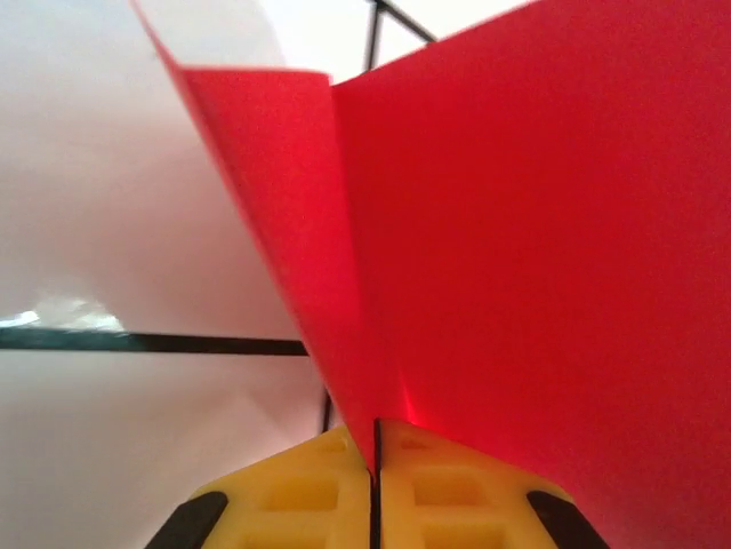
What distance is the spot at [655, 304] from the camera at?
7.7 cm
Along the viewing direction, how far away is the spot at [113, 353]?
8.6 cm
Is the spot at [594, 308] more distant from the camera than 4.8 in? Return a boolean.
false
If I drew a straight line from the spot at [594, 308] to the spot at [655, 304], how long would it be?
1.0 cm
